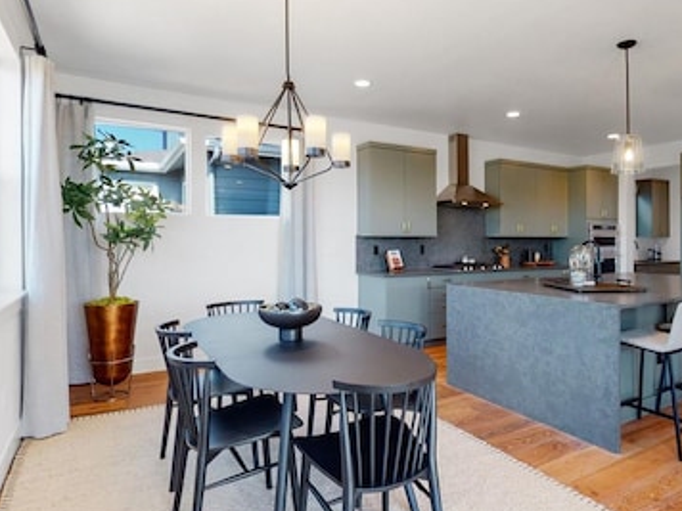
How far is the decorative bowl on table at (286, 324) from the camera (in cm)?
233.8
